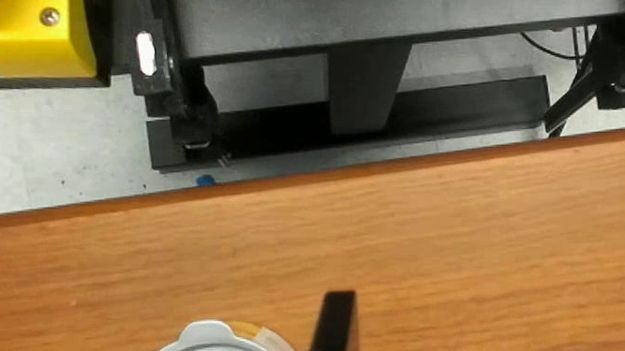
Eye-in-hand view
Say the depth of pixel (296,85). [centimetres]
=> Approximately 109 centimetres.
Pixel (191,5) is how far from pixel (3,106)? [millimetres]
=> Estimated: 816 millimetres.
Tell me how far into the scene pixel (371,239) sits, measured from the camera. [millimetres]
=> Roughly 313 millimetres from the viewpoint.
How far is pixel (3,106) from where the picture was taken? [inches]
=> About 43 inches from the camera.
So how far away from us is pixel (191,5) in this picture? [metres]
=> 0.38 metres.
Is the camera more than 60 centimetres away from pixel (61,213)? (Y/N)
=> N.
